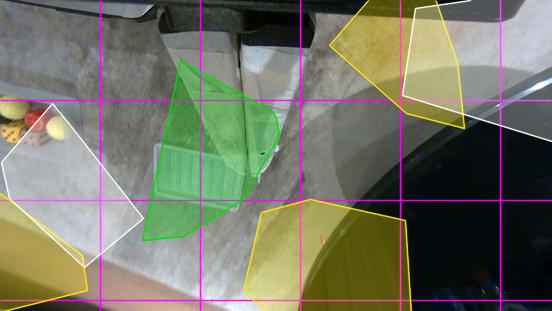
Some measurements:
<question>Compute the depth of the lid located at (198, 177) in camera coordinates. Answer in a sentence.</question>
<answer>In camera coordinates, the lid located at (198, 177) has a depth of 33.4 in.</answer>
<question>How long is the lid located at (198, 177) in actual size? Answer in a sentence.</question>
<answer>End to end, the lid located at (198, 177) spans about 11.0 in.</answer>
